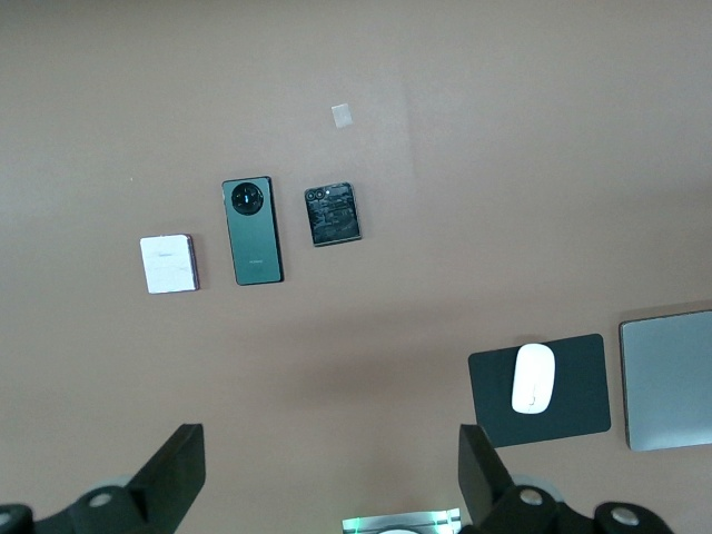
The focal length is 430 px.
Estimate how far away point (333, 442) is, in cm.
69.5
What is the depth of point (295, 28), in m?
0.600
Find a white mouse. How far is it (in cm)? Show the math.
Position in the image: (534, 378)
Opposite edges: (529, 414), (538, 343)
Span in the image = sqrt((538 - 529)^2 + (414 - 343)^2) = 72 px
Physical span ≈ 11.2 cm
Depth = focal length * physical span / span in the image = 430 * 11.2 / 72 = 66.9 cm
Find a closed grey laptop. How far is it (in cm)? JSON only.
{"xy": [669, 378], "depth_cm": 65.1}
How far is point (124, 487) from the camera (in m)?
0.113
